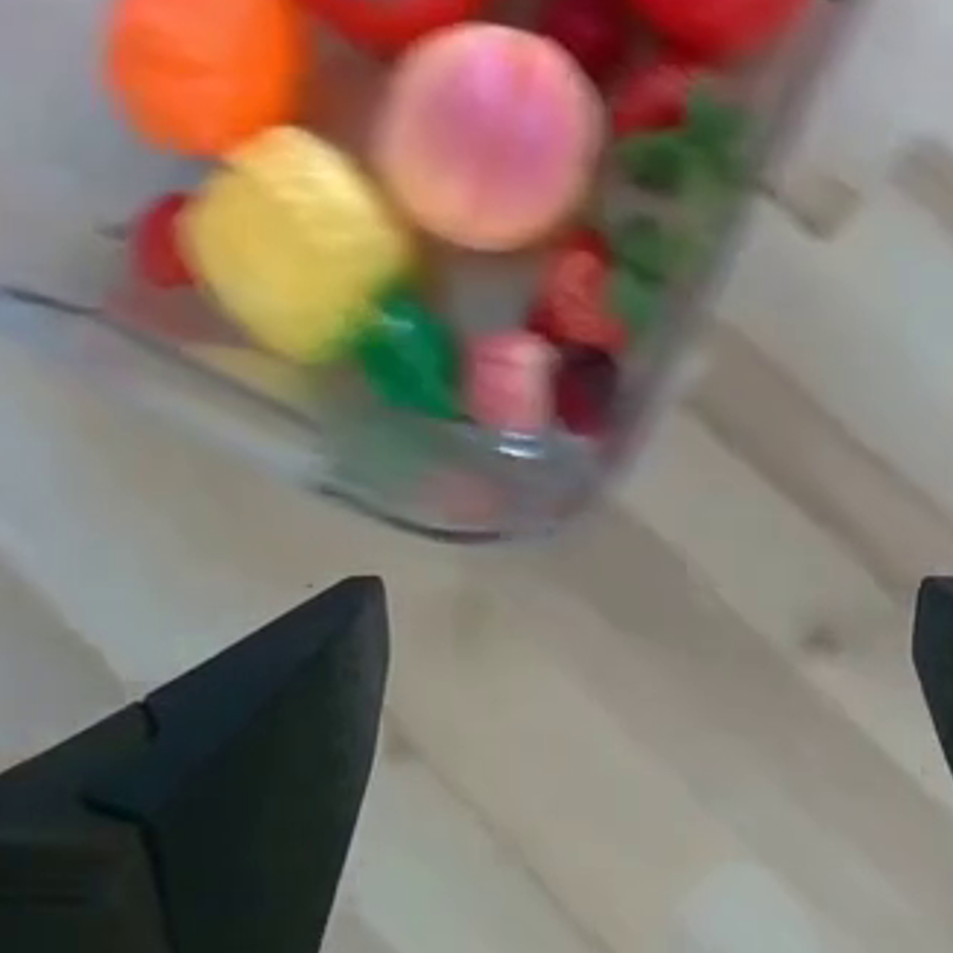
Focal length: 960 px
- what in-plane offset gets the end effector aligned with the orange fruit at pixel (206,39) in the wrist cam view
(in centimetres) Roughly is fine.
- 10 centimeters left / 7 centimeters up
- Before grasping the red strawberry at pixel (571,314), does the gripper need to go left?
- yes
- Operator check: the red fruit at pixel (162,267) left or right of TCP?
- left
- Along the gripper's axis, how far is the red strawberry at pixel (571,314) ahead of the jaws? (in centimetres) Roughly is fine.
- 13 centimeters
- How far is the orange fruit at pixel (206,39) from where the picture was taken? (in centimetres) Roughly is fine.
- 22 centimeters
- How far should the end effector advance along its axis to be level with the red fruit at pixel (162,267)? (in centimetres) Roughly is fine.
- 15 centimeters
